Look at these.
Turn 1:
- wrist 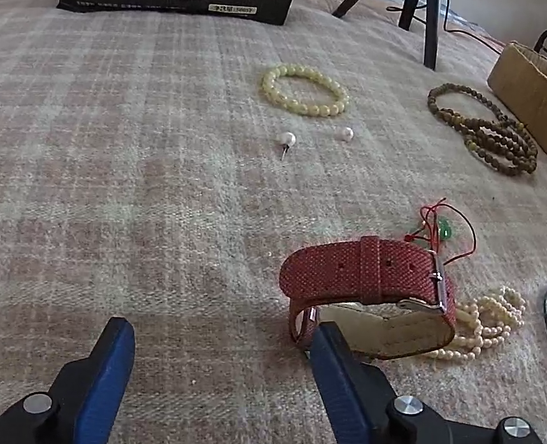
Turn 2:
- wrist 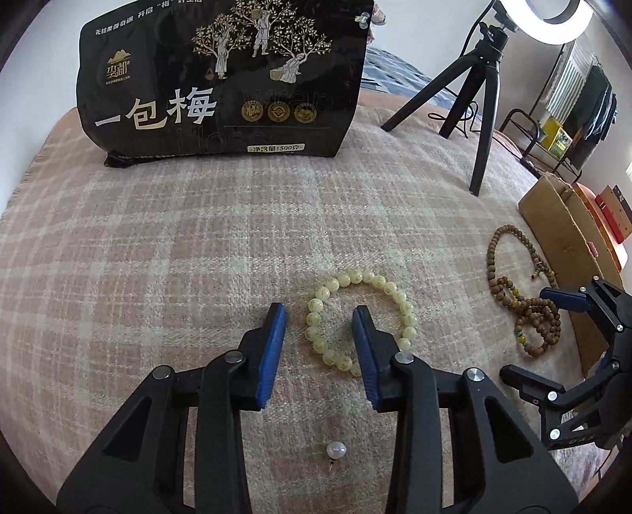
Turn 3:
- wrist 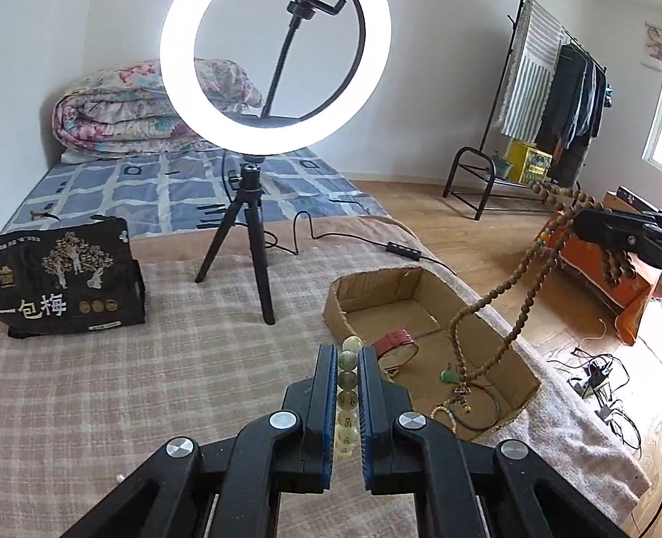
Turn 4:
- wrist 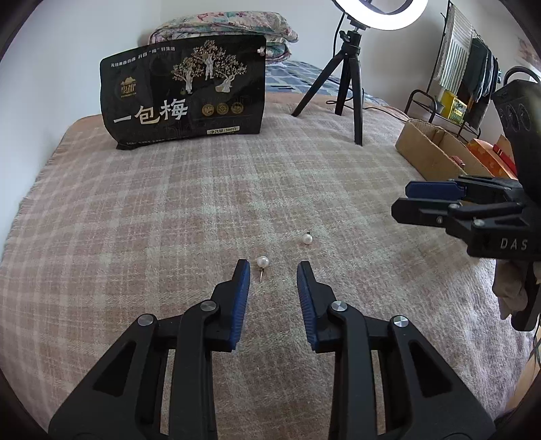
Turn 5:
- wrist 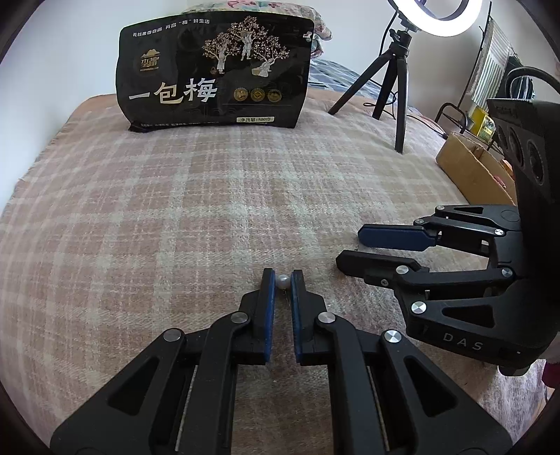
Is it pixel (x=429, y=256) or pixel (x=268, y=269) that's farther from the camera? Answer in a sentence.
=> That's pixel (x=429, y=256).
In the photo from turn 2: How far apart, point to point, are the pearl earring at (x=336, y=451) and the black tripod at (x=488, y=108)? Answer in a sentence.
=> The distance is about 31.3cm.
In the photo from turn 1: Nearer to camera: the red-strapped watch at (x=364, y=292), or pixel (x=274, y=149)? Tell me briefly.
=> The red-strapped watch at (x=364, y=292), I think.
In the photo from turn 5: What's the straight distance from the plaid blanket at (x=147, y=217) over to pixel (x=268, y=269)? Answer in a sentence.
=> It's about 9.8cm.
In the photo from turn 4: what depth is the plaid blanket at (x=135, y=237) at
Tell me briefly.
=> About 15.3cm.
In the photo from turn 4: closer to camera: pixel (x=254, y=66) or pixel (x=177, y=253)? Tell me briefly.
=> Pixel (x=177, y=253), it seems.
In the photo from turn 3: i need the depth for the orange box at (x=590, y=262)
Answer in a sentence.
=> It's about 127.9cm away.
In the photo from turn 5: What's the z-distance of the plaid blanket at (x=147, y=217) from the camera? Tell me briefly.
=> Somewhere near 13.7cm.
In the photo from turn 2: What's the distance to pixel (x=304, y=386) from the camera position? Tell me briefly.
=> 10.0cm from the camera.
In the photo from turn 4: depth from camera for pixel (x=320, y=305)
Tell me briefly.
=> Estimated at 7.7cm.
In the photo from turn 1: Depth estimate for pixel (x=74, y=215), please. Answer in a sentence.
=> The depth is 14.9cm.
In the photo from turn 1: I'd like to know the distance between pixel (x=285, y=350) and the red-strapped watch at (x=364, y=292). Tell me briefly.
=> Approximately 4.8cm.
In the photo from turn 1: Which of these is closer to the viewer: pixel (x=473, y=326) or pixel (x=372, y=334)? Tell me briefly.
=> Pixel (x=372, y=334).
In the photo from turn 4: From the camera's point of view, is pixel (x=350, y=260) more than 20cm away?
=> No.
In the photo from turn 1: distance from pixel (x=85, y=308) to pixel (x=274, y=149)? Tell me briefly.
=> Close to 12.8cm.
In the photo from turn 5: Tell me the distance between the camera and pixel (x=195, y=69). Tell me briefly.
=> Approximately 18.6cm.
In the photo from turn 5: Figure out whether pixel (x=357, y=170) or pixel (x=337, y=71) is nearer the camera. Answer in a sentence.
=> It looks like pixel (x=357, y=170) is nearer.
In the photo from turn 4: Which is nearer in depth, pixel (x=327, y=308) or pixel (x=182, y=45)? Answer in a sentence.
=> That's pixel (x=327, y=308).
